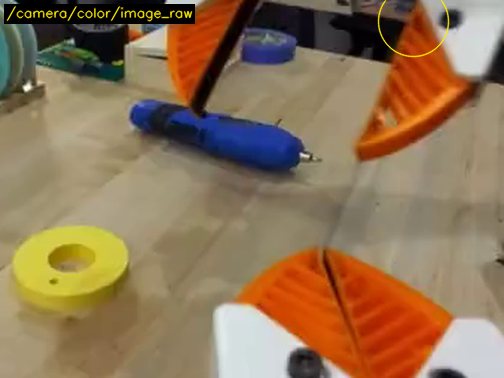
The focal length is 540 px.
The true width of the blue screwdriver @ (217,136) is 48 mm.
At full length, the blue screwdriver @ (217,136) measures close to 214 mm.
